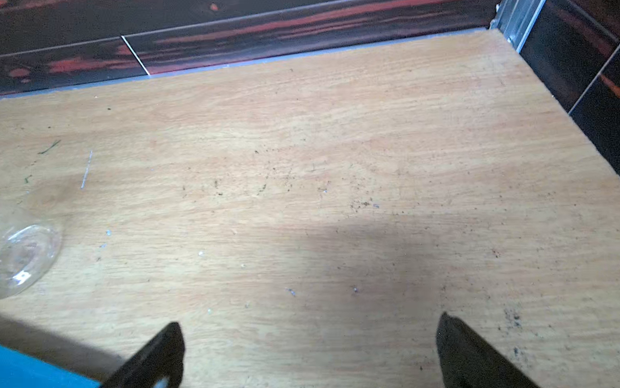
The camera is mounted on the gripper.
Prompt: The point at [341, 73] and the point at [192, 372]: which one is nearer to the camera?
Response: the point at [192, 372]

Prompt: Determine whether the point at [309, 36] is located at a distance greater than 32 inches from the camera.
Response: nope

Prompt: depth of the point at [376, 32]
Response: 14.2 inches

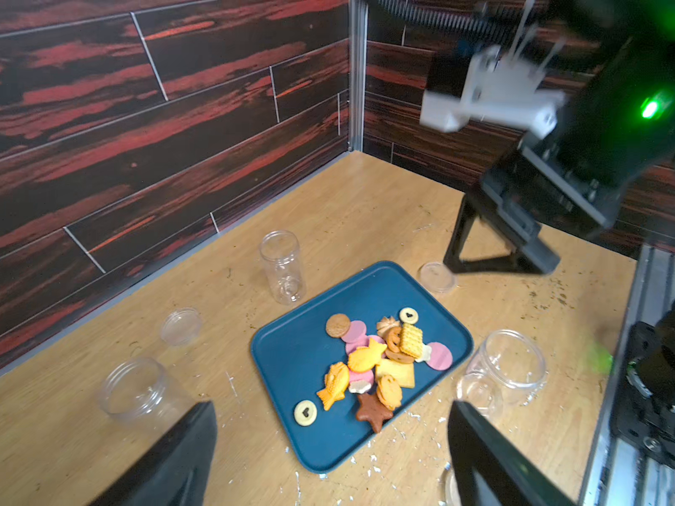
Prompt: The point at [595, 381] and the point at [341, 222]: which one is nearer to the camera?
Response: the point at [595, 381]

Prompt: Determine whether the point at [8, 347] is located at a distance greater than 42 inches from the camera.
Response: nope

Prompt: depth of the point at [495, 484]
Response: 2.7 inches

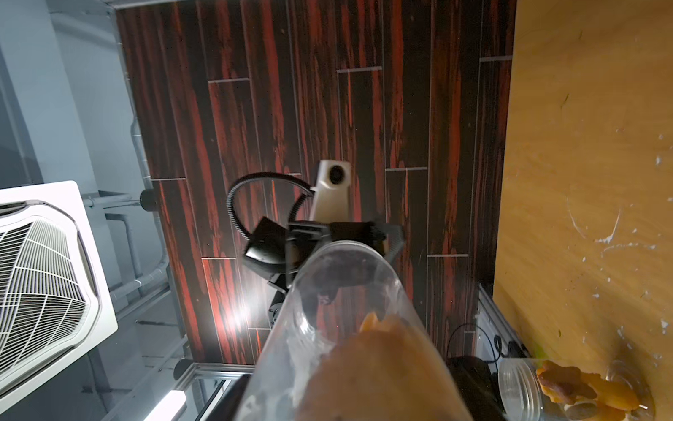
Prompt: The point at [368, 169] and the point at [633, 171]: which one is nearer to the camera?
Response: the point at [633, 171]

Prompt: Determine whether the point at [204, 144] is located at a distance greater than 17 inches from the camera.
Response: yep

Prompt: depth of the point at [489, 349]
Response: 27.2 inches

